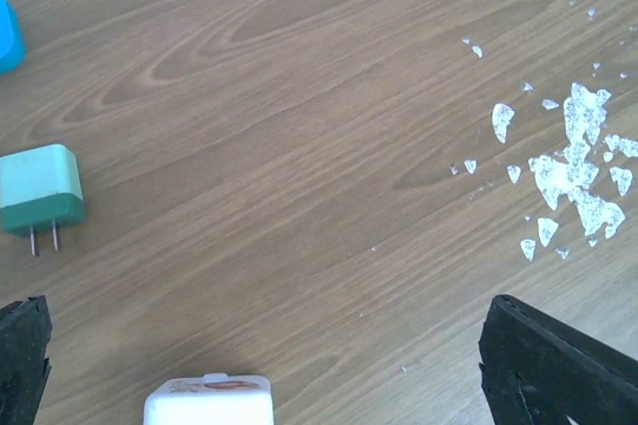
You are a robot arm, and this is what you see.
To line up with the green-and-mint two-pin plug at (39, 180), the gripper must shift left.
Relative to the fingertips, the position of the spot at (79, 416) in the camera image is lower.
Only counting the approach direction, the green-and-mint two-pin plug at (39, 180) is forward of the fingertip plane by 15.9 centimeters.
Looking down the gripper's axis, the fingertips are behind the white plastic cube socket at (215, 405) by 6.1 centimeters.
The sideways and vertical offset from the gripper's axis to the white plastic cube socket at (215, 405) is 1.9 centimeters to the left and 10.6 centimeters down.
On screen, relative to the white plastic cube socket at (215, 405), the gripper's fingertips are higher.
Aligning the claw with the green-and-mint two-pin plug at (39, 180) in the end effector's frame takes 12.4 centimeters to the left and 4.9 centimeters down.
